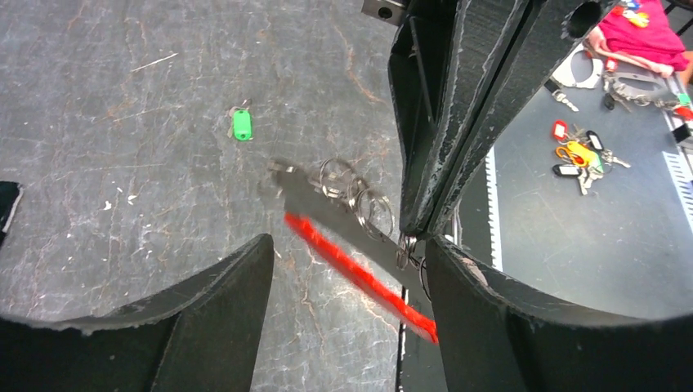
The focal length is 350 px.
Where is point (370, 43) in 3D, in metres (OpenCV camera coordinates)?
(0.032, -0.268, 0.615)

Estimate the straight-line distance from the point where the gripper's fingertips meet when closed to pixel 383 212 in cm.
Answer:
31.1

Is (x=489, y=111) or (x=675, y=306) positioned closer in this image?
(x=489, y=111)

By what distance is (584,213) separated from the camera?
0.53 metres

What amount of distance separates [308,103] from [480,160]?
444mm

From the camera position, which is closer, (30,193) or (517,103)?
(517,103)

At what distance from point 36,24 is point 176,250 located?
40.5 centimetres

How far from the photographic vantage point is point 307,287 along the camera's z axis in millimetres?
397

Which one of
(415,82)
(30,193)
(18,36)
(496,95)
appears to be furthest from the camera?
(18,36)

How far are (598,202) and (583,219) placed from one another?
51 millimetres

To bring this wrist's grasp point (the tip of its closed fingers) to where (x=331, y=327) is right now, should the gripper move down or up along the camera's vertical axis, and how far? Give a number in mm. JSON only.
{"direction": "down", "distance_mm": 123}

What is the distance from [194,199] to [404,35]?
13.96 inches

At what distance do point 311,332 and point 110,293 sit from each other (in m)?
0.21

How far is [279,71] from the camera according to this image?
542 mm

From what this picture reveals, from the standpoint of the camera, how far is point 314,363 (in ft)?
1.19

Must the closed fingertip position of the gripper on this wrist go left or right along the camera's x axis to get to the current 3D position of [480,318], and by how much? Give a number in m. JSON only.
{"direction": "right", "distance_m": 0.034}

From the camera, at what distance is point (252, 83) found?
1.704ft

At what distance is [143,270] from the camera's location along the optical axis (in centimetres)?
37.1

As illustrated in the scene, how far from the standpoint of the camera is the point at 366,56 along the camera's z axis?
1.960ft

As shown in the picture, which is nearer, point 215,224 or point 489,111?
point 489,111

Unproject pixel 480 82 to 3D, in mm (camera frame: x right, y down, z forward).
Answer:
(37, -33, 102)

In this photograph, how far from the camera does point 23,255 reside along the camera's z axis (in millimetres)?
355

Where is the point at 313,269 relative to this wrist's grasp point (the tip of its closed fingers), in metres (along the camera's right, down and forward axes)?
(-0.043, 0.065, 0.260)

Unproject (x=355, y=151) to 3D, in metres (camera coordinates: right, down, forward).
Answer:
(0.004, -0.065, 0.499)

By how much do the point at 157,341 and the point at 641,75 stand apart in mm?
980

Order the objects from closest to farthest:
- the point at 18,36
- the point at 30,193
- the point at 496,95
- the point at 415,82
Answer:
1. the point at 496,95
2. the point at 415,82
3. the point at 30,193
4. the point at 18,36

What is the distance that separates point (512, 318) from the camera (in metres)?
0.07
